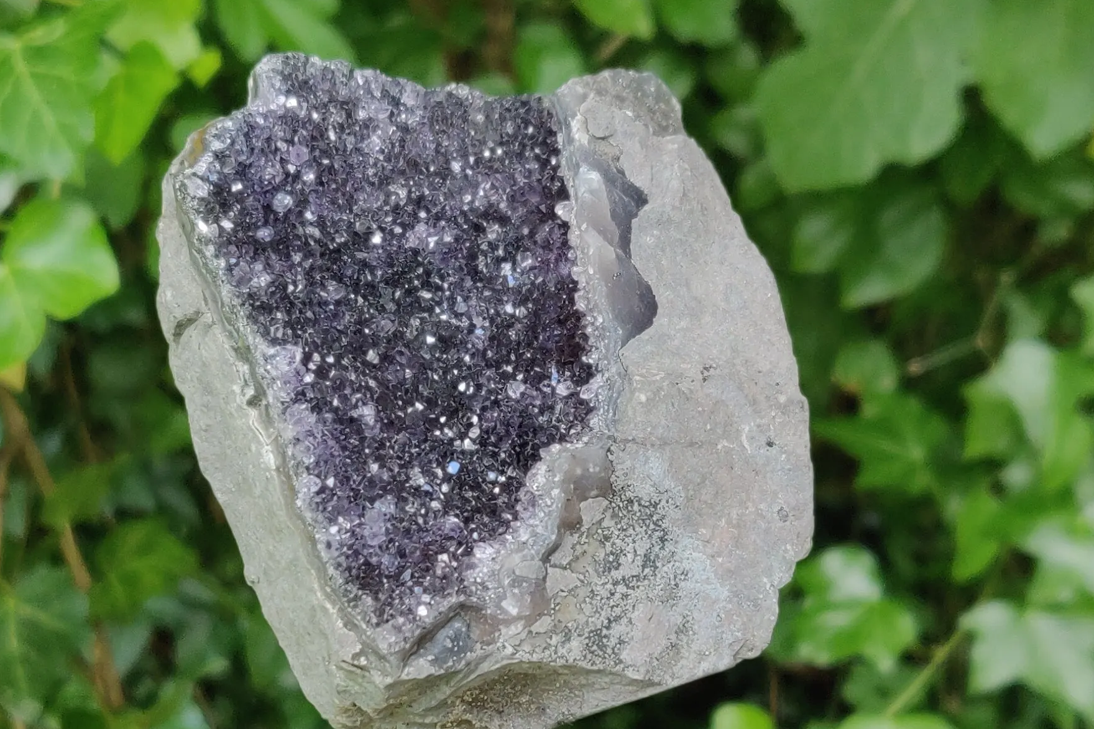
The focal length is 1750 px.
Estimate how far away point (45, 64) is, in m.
0.289
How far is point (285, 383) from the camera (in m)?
0.220
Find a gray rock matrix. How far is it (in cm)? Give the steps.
Position in the image: (481, 394)
Edges: (268, 59), (668, 684)
Apparent size = sqrt((668 - 268)**2 + (684 - 59)**2) = 742 px
Physical size ~ 9.8 cm
Distance = focal length * physical size / apparent size = 1750 * 9.8 / 742 = 23.1 cm
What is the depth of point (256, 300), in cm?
22.2
